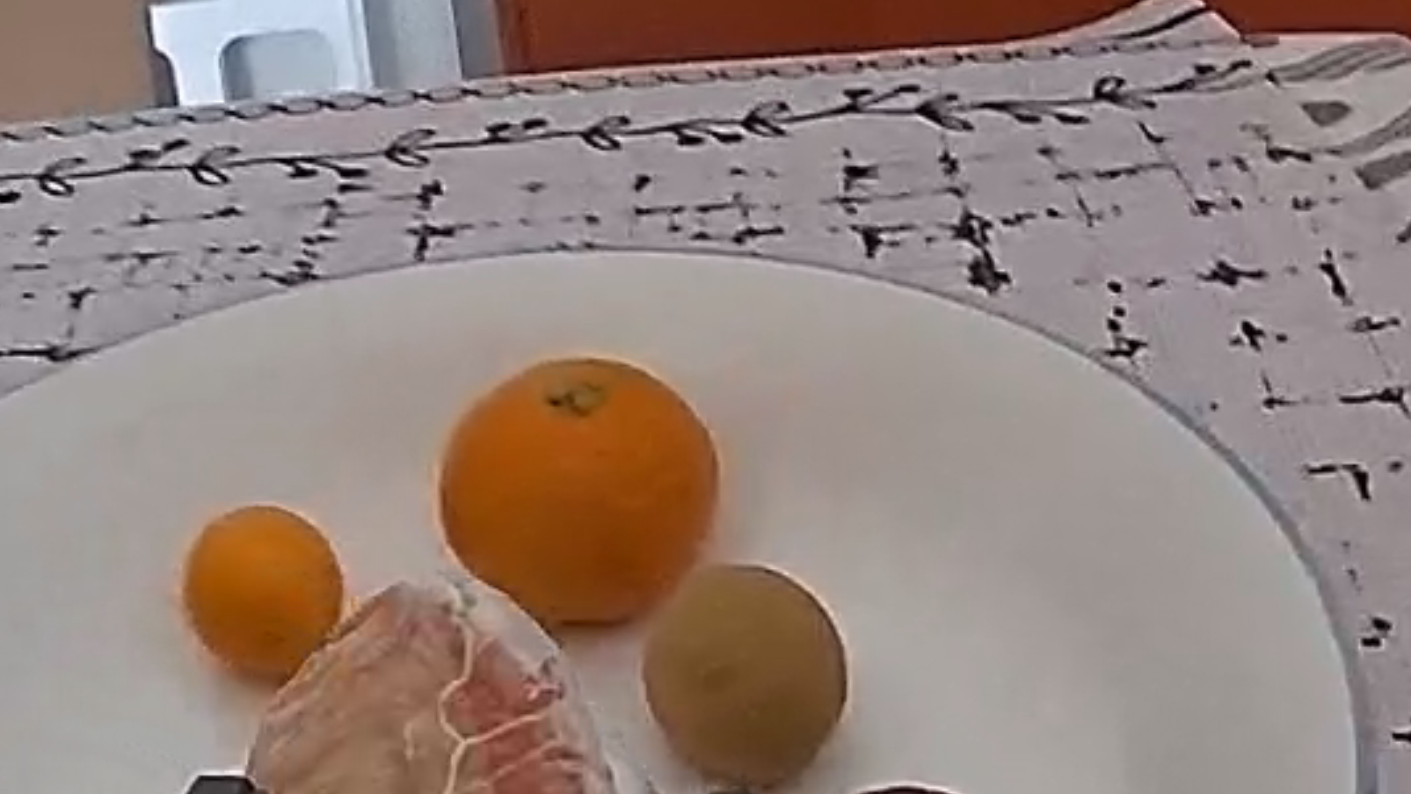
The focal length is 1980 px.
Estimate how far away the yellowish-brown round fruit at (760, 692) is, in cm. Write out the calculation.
Actual size ≈ 2.6 cm
Opposite edges: (670, 601), (819, 751)
Size in pixels = √((819 - 670)² + (751 - 601)²) = 211 px
Distance from the camera = focal length · actual size / size in pixels = 1980 · 2.6 / 211 = 24.4 cm
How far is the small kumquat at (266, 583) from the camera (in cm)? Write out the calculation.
Actual size ≈ 2.4 cm
Opposite edges: (201, 649), (320, 530)
Size in pixels = √((320 - 201)² + (649 - 530)²) = 168 px
Distance from the camera = focal length · actual size / size in pixels = 1980 · 2.4 / 168 = 28.3 cm
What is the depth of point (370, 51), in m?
1.723
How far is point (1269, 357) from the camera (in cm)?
32.2
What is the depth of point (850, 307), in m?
0.285
